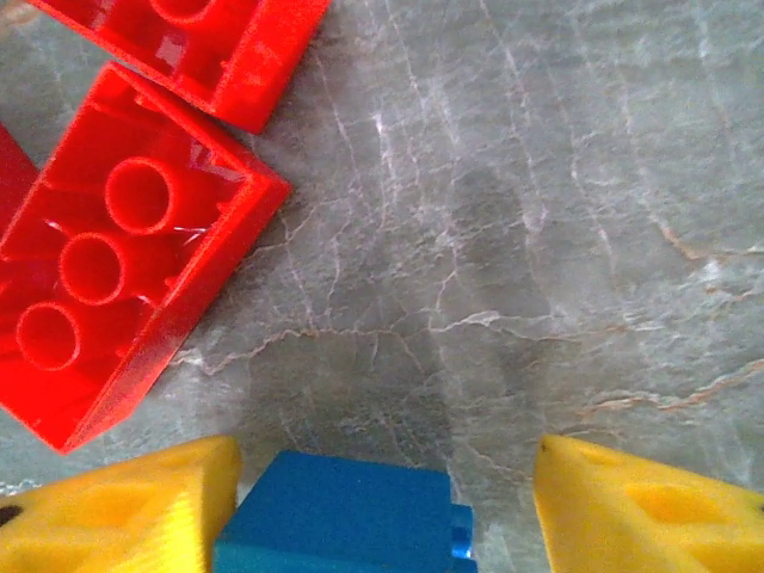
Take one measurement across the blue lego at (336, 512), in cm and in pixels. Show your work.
Real size: about 4.5 cm
Opposite edges: (236, 512), (469, 512)
Size in pixels = 469 - 236 = 233 px
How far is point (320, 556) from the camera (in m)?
0.071
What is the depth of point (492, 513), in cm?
10.0
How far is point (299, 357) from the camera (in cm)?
10.1
